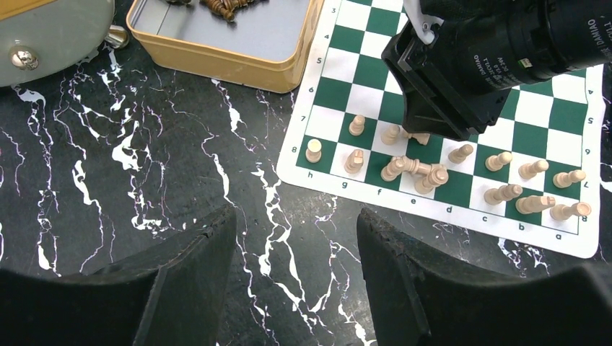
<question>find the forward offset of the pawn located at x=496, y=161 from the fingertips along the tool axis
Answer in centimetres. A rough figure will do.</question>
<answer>about 13 cm</answer>
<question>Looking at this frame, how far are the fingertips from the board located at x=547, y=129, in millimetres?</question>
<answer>about 342 mm</answer>
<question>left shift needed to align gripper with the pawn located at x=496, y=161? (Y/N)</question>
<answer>N</answer>
